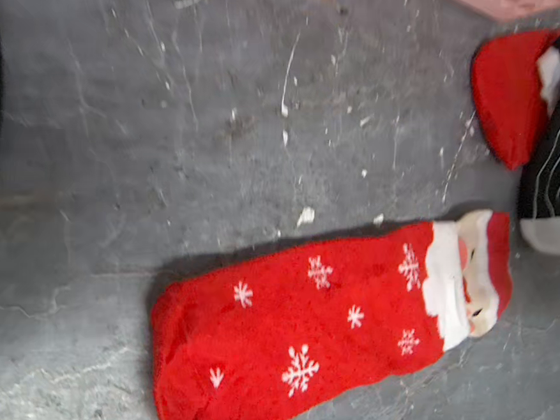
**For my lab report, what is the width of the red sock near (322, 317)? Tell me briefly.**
About 8.0 cm across.

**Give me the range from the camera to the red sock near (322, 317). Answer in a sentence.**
It's 21.5 cm away.

